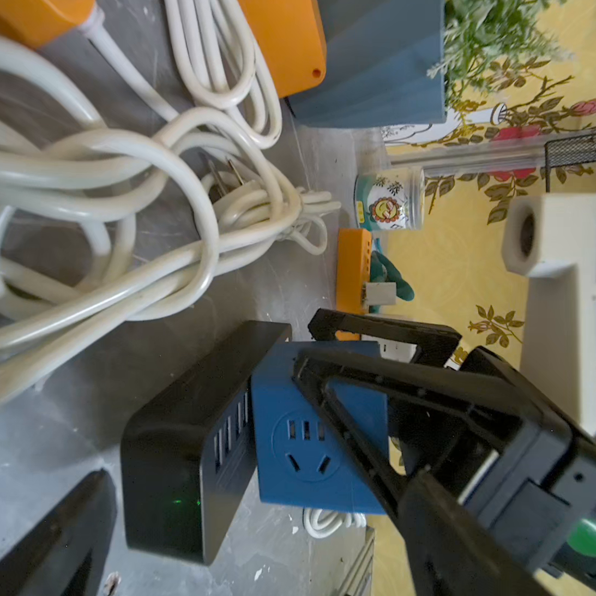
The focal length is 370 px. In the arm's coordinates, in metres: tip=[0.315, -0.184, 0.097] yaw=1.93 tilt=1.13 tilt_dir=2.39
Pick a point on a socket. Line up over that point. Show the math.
Socket: pixel (174, 467)
Going straight down, the gripper lands at: (41, 423)
Error right in the image ≈ 0.013 m
Error up in the image ≈ -0.009 m
Image right, in the arm's axes = (cos(yaw), sin(yaw)) = (cos(1.93), sin(1.93)) = (-0.352, 0.936)
Image up, in the arm's axes = (-sin(yaw), cos(yaw)) = (-0.936, -0.352)
Move = error right * image right + error up * image up = 0.013 * (-0.352, 0.936) + (-0.009) * (-0.936, -0.352) = (0.004, 0.015) m
Goal = tip + move = (0.315, -0.184) + (0.004, 0.015) = (0.319, -0.169) m
Length of the move = sqrt(0.004^2 + 0.015^2) = 0.016 m
Lined up to begin with (within 0.02 m)? 0.016 < 0.02, so yes
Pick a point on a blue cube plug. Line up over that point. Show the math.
Blue cube plug: pixel (315, 439)
Going straight down, the gripper lands at: (41, 423)
Error right in the image ≈ 0.060 m
Error up in the image ≈ -0.012 m
Image right, in the arm's axes = (cos(yaw), sin(yaw)) = (cos(1.93), sin(1.93)) = (-0.352, 0.936)
Image up, in the arm's axes = (-sin(yaw), cos(yaw)) = (-0.936, -0.352)
Move = error right * image right + error up * image up = 0.060 * (-0.352, 0.936) + (-0.012) * (-0.936, -0.352) = (-0.010, 0.060) m
Goal = tip + move = (0.315, -0.184) + (-0.010, 0.060) = (0.305, -0.124) m
Length of the move = sqrt((-0.010)^2 + 0.060^2) = 0.061 m
Lined up to begin with (within 0.02 m)? 0.061 >= 0.02, so no
